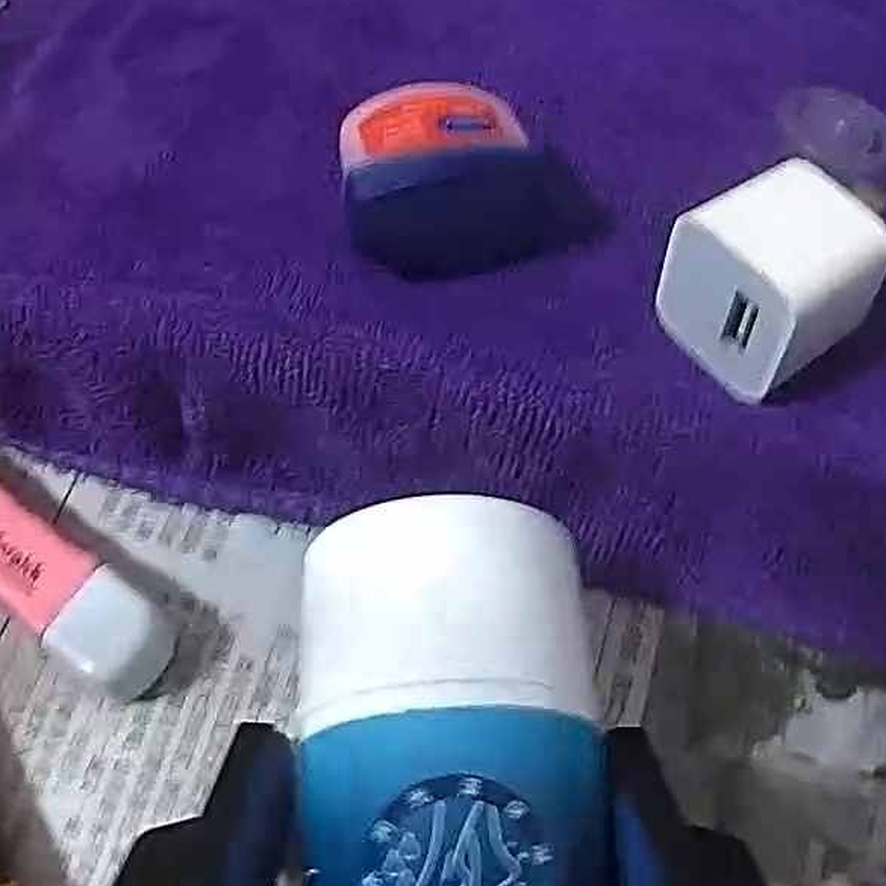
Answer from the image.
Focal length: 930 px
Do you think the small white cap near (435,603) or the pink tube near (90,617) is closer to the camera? The small white cap.
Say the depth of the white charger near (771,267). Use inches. Around 5.1in.
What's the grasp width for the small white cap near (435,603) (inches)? Around 1.3in.
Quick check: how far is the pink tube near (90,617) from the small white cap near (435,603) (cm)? Around 5.4cm.
